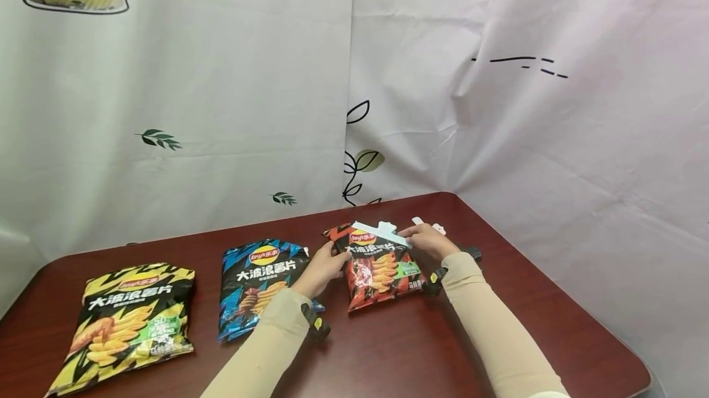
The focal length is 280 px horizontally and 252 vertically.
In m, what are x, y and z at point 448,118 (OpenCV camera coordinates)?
(0.228, -0.215, 0.675)

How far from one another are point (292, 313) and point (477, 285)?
27.4cm

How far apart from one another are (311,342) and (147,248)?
1213 millimetres

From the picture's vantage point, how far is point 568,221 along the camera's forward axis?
515 mm

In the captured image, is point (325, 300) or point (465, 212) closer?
point (325, 300)

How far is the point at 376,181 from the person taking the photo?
764 millimetres

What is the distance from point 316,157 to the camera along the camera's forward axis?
2.162ft

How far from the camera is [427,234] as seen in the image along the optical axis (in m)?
0.532

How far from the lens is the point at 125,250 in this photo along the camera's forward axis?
1222 millimetres

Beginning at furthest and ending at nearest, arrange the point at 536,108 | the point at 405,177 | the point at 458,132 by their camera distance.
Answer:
the point at 405,177 > the point at 458,132 > the point at 536,108

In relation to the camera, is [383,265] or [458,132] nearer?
[383,265]

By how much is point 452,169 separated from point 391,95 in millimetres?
315

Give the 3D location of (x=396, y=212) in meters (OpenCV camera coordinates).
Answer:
(0.123, 0.044, 0.814)

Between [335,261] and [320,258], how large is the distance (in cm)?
2.5

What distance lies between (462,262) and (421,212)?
368 mm

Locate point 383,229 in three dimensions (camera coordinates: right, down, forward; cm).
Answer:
(6.7, 7.7, 64.8)

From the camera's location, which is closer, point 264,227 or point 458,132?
point 458,132

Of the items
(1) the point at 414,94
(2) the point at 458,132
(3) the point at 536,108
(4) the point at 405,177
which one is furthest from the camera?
(4) the point at 405,177

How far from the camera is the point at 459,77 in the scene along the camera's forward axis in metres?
0.604

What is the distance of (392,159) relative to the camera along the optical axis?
2.425 feet

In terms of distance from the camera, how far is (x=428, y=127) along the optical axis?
679 mm

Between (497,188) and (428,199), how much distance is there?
0.228 m

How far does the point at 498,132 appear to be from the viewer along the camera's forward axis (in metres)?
0.622
